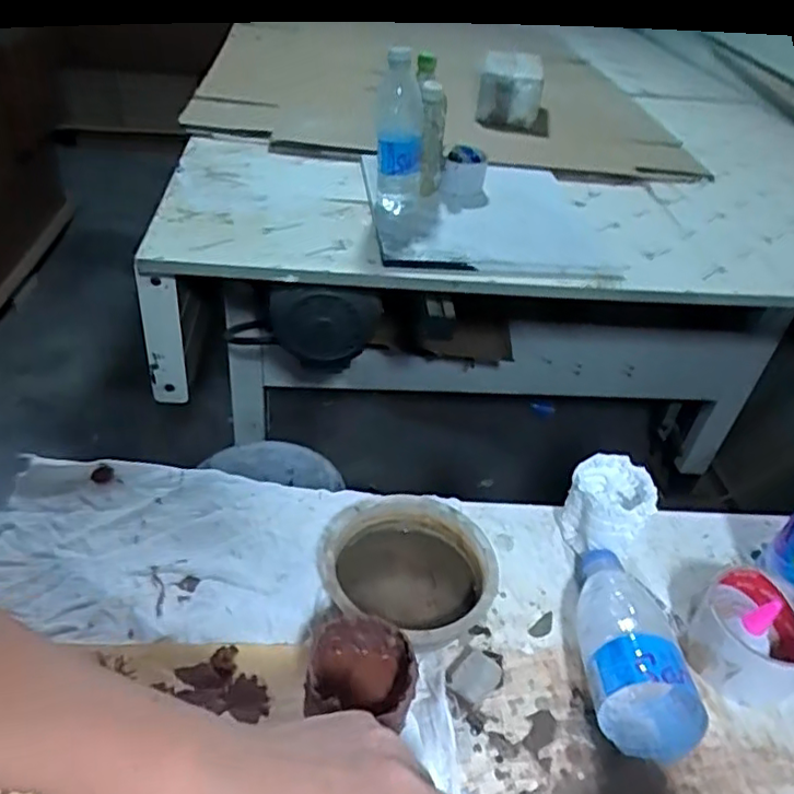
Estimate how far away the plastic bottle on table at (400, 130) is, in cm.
89.8
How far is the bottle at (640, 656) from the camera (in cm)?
47.0
